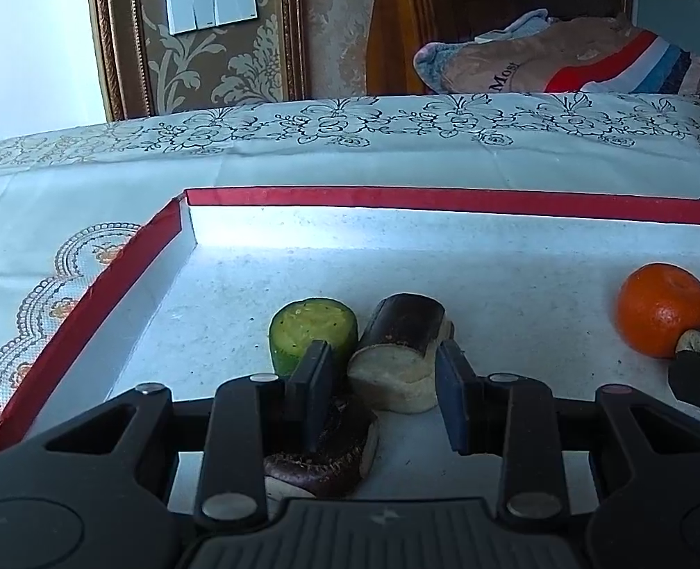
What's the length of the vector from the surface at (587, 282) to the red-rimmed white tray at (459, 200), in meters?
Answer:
Approximately 0.079 meters.
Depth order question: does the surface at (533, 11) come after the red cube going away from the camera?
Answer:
Not in view.
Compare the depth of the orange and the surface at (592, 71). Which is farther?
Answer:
The surface at (592, 71).
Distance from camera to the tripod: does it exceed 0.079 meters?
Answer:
Tripod not found.
